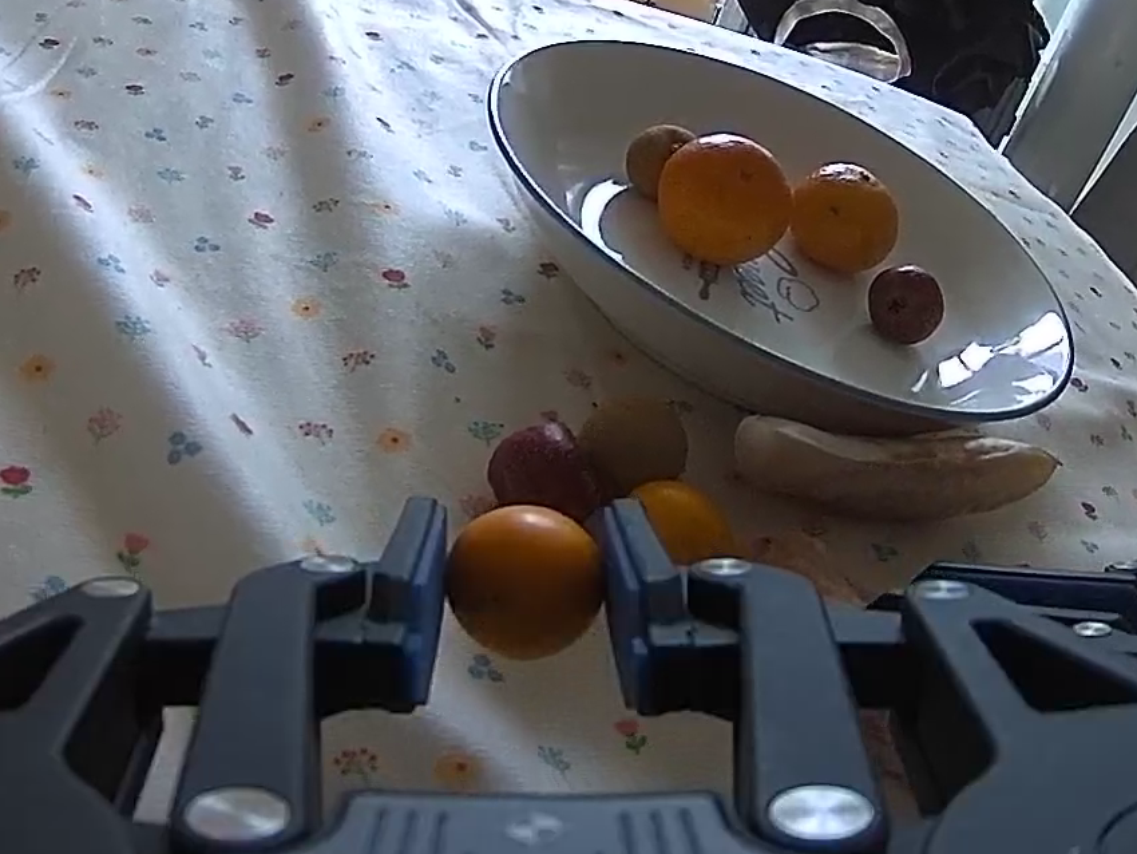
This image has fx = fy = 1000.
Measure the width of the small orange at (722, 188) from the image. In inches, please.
Roughly 1.7 in.
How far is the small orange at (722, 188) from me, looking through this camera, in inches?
Roughly 12.2 in.
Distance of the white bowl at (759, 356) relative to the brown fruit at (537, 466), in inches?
Roughly 2.4 in.
